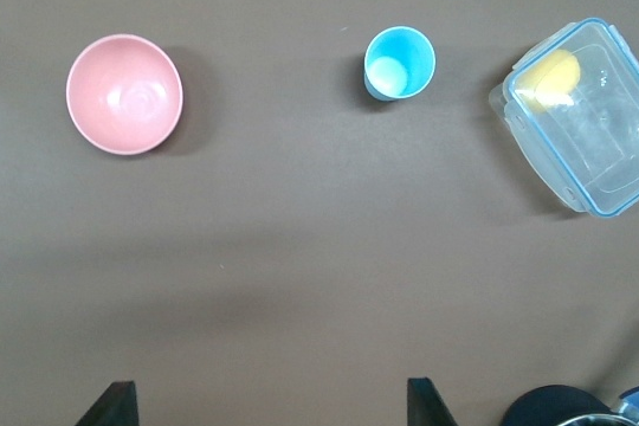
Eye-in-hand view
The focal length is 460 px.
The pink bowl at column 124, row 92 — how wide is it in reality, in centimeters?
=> 13.2 centimeters or so.
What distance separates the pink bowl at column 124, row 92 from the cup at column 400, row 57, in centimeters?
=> I'd say 33.9 centimeters.
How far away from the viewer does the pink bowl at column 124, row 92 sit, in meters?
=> 0.558 meters.
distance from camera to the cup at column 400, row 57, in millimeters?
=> Estimated at 553 millimeters.
